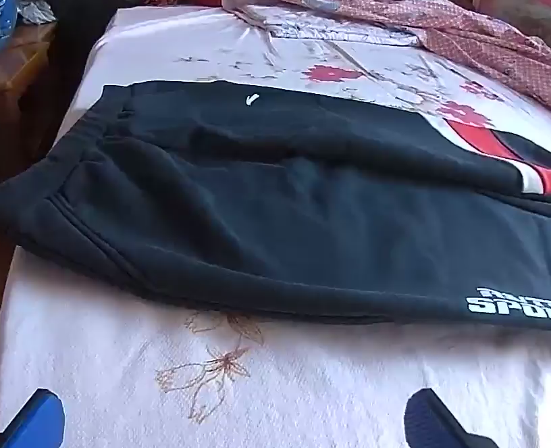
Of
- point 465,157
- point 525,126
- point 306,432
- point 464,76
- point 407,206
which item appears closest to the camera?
point 306,432

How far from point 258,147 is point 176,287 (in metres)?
0.18

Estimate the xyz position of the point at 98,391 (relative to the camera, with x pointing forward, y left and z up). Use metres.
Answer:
(0.188, 0.091, -0.086)

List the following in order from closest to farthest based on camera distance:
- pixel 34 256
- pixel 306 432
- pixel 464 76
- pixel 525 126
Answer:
pixel 306 432 → pixel 34 256 → pixel 525 126 → pixel 464 76

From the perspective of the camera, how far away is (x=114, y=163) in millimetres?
318

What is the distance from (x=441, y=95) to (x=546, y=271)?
46.2cm

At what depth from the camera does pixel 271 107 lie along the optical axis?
1.564 ft

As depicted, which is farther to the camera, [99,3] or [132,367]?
[99,3]

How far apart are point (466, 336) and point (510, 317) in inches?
1.34

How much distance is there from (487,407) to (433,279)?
0.327ft

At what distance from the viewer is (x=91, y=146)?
32.8cm

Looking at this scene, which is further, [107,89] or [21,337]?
[107,89]

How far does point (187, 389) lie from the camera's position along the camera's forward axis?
19.8 centimetres

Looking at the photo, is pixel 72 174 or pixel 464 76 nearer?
pixel 72 174

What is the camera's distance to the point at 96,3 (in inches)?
44.83

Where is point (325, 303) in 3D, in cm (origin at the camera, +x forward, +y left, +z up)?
(23.9, -3.0, -4.6)

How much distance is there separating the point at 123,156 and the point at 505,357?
0.32m

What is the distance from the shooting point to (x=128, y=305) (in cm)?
23.7

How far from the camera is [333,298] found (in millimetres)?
239

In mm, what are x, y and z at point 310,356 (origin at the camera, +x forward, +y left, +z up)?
(226, -21, -74)

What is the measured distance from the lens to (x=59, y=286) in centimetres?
24.0

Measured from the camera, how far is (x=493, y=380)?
0.22 meters

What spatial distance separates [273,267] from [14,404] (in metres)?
0.17
